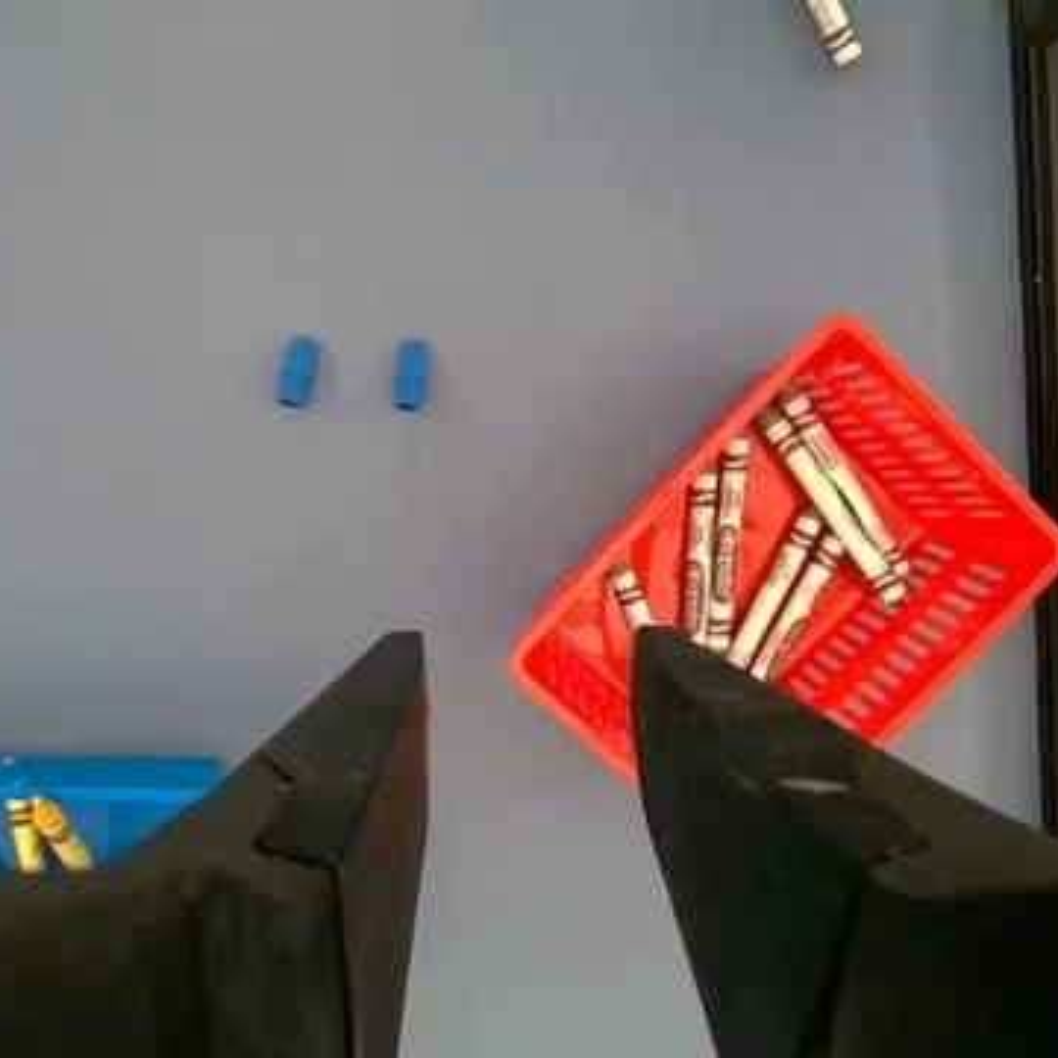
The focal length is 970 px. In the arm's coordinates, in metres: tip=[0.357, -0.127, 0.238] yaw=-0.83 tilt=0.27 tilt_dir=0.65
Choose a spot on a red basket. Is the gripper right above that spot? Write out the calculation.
Red basket: pixel (953, 574)
Where the gripper would land: (449, 516)
Error right in the image ≈ 0.176 m
Error up in the image ≈ -0.019 m
Image right, in the arm's axes = (cos(yaw), sin(yaw)) = (cos(-0.83), sin(-0.83)) = (0.675, -0.738)
Image up, in the arm's axes = (-sin(yaw), cos(yaw)) = (0.738, 0.675)
Move = error right * image right + error up * image up = 0.176 * (0.675, -0.738) + (-0.019) * (0.738, 0.675) = (0.105, -0.143) m
Target = tip + move = (0.357, -0.127) + (0.105, -0.143) = (0.462, -0.270) m
Length of the move = sqrt(0.105^2 + (-0.143)^2) = 0.177 m
Lined up (within 0.02 m)? 0.177 >= 0.02, so no
